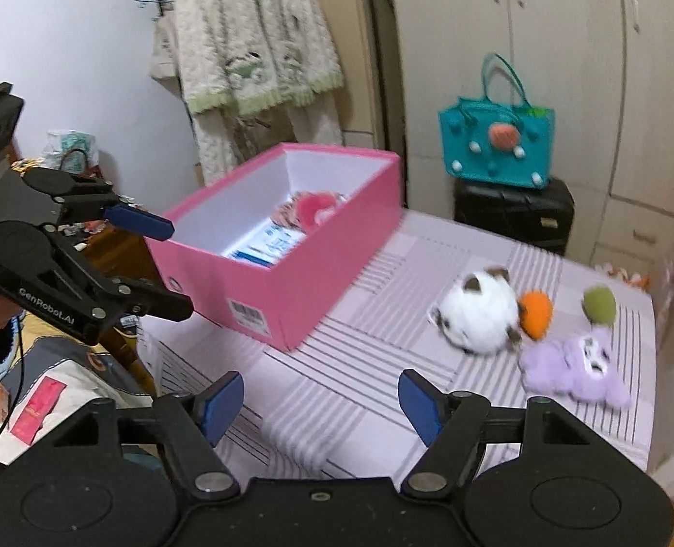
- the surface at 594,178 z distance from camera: 0.86 m
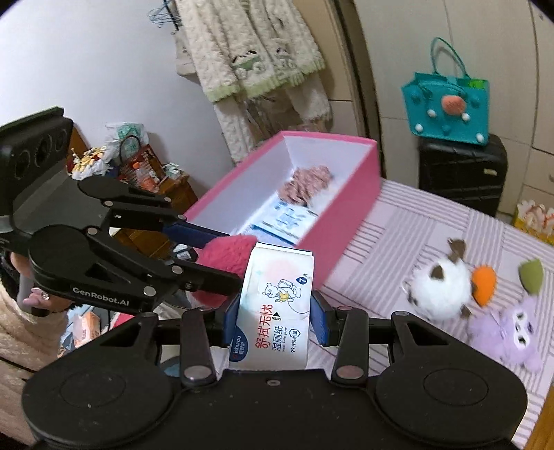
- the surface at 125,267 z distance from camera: 0.13 m
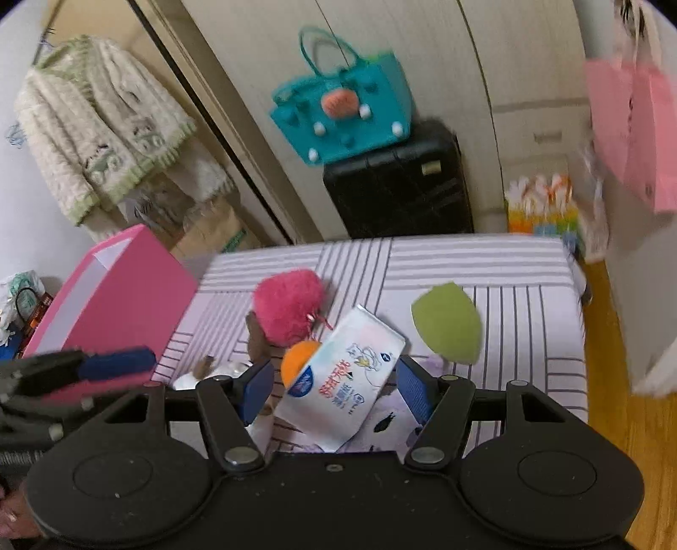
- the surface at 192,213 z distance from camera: 1.13 m
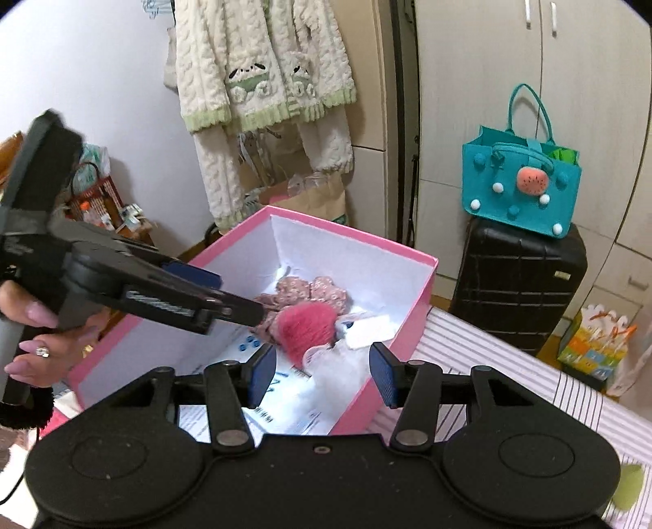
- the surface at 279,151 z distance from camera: 1.22 m
